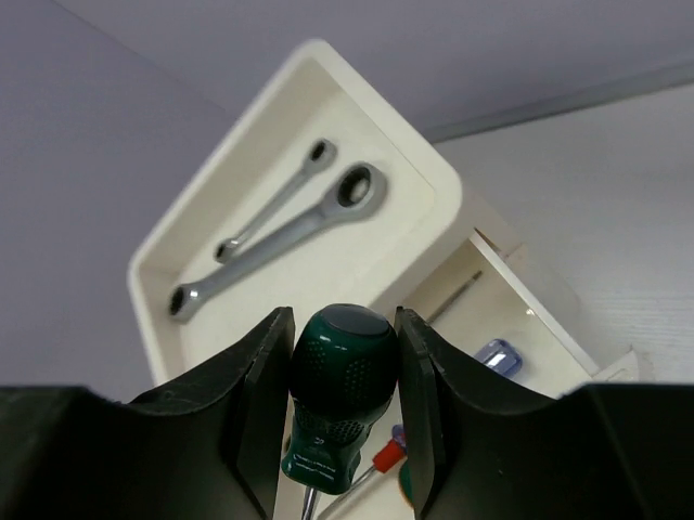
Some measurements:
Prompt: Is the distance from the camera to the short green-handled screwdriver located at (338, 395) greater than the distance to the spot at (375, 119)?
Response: no

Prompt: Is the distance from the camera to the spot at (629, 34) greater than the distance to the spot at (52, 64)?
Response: no

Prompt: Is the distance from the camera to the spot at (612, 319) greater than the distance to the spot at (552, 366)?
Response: yes

